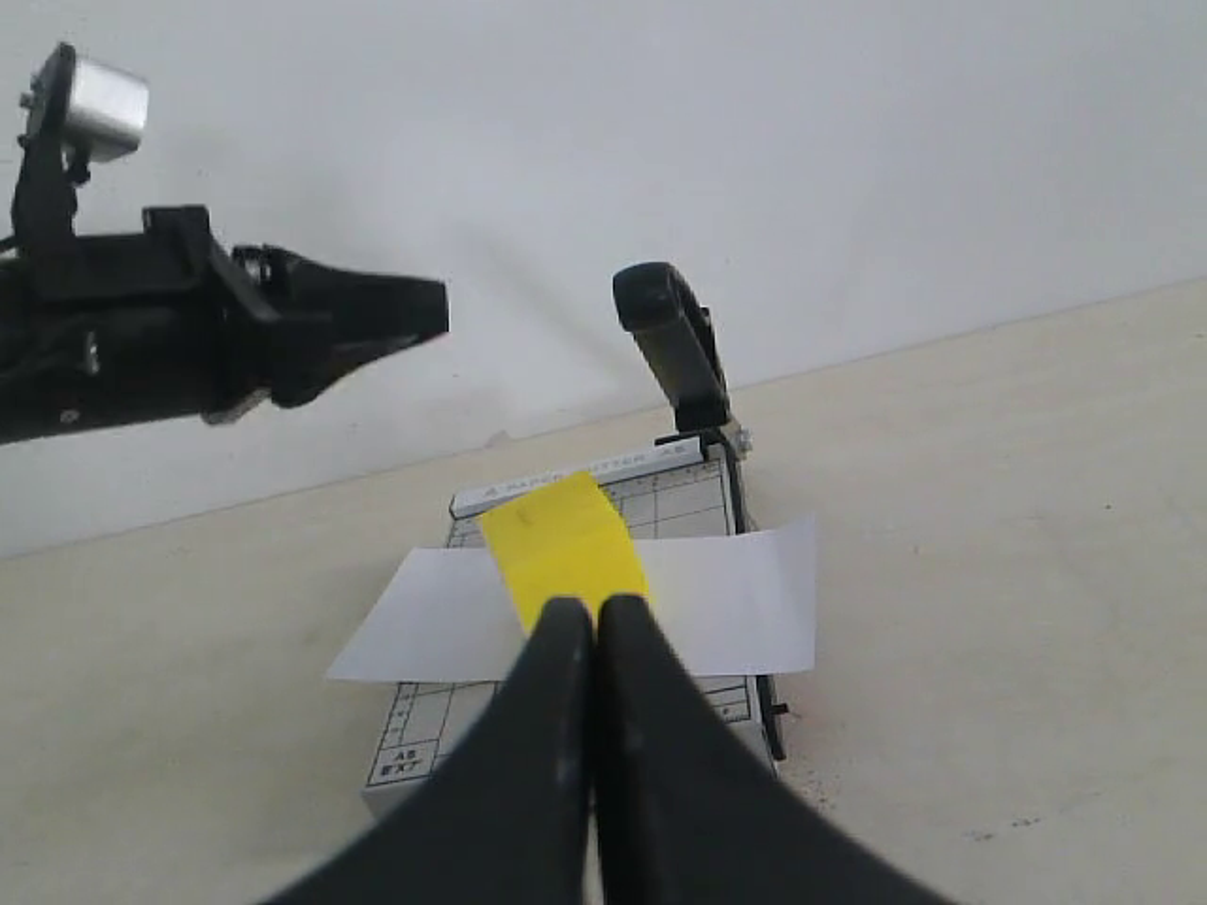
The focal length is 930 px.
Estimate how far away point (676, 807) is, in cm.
7.2
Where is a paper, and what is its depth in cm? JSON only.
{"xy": [559, 542], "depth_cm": 41.7}
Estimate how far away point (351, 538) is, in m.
0.686
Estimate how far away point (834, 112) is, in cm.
58.2
